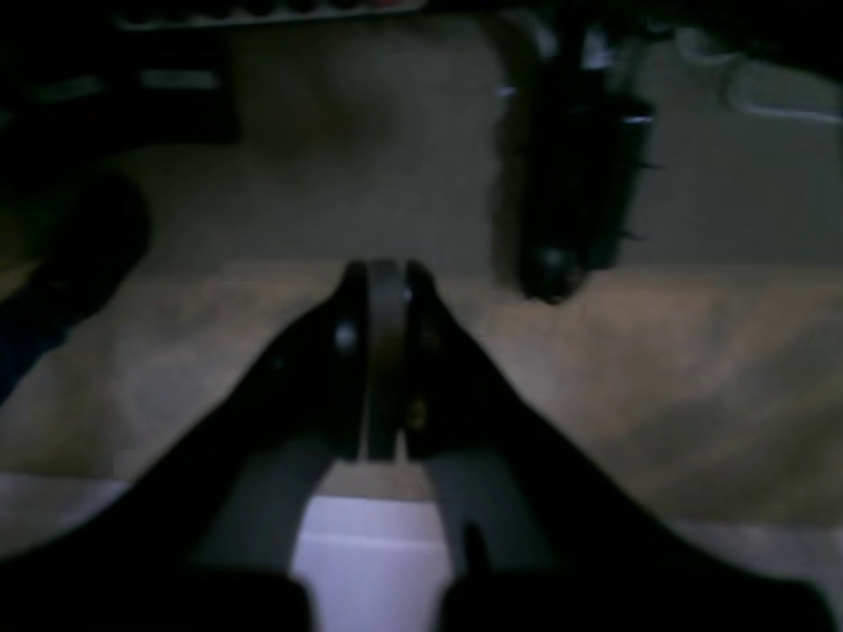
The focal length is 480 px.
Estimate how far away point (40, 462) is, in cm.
94.7
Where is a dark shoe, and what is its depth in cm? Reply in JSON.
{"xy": [98, 248], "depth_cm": 60.3}
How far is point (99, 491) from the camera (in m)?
0.873
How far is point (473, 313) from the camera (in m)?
0.693
